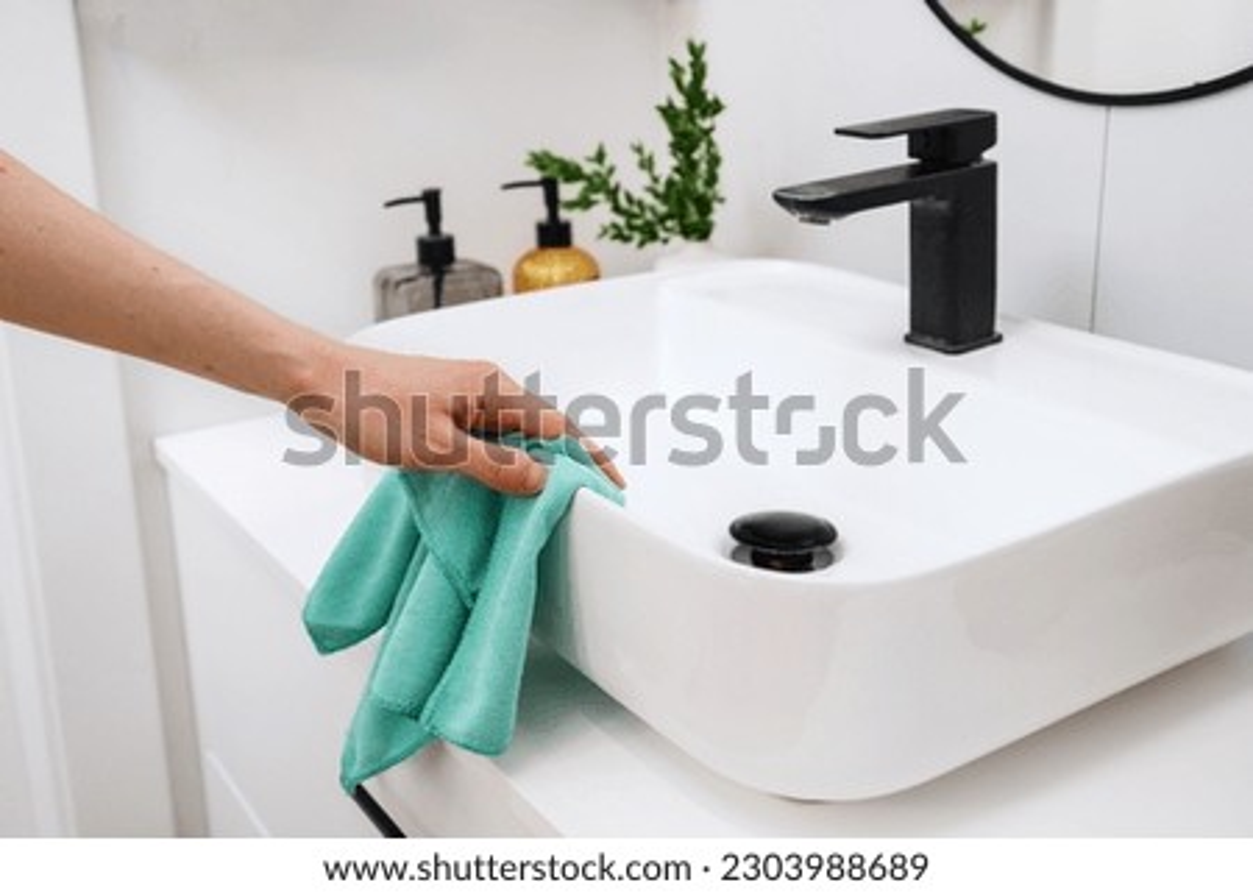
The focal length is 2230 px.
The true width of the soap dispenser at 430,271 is ten centimetres.
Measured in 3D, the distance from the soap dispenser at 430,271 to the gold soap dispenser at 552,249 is ten centimetres.
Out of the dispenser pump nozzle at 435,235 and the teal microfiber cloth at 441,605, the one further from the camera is the dispenser pump nozzle.
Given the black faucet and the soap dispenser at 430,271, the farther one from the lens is the soap dispenser.
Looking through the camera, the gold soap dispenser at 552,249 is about one hundred seventy centimetres away.
